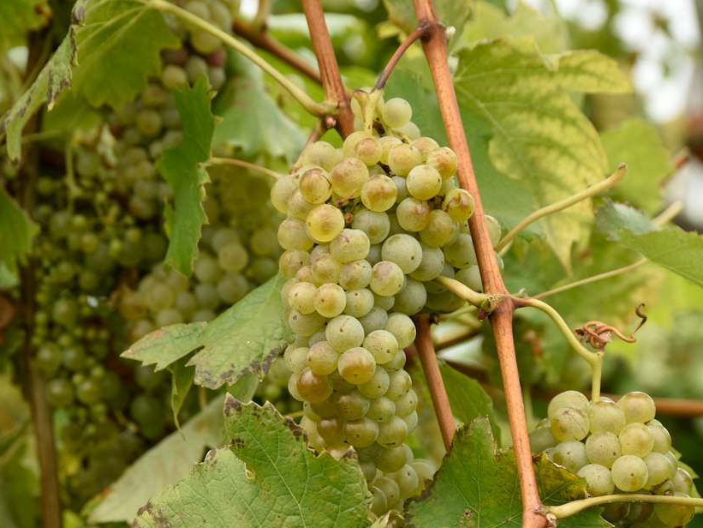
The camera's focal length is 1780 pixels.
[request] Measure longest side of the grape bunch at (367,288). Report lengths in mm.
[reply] 149 mm.
